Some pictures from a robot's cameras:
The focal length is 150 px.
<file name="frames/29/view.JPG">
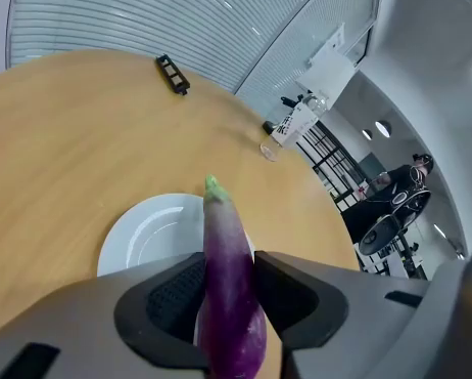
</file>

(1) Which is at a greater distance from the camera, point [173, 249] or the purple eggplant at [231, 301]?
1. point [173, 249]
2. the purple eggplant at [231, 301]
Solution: 1.
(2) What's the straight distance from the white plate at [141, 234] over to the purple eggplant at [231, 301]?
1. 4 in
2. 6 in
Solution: 1.
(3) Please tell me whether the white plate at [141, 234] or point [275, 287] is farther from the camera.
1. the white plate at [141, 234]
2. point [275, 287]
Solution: 1.
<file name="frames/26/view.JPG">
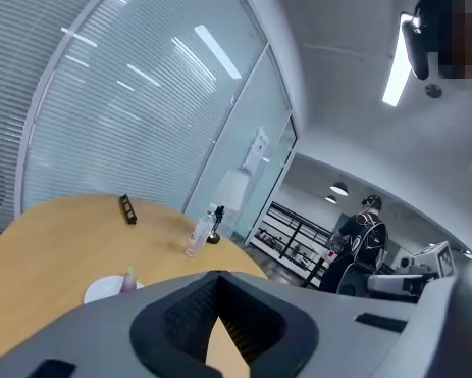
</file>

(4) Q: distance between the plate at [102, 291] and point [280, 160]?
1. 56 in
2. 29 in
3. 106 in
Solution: 3.
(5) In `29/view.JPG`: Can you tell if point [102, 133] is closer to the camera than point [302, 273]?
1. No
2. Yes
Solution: 1.
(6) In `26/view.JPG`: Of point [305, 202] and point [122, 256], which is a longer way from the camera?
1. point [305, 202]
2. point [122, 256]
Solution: 1.
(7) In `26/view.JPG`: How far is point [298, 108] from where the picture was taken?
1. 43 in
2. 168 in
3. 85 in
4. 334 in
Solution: 3.
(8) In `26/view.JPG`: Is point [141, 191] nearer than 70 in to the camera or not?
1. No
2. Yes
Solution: 2.
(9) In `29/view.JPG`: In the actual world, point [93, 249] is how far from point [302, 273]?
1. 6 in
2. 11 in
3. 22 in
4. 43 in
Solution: 1.
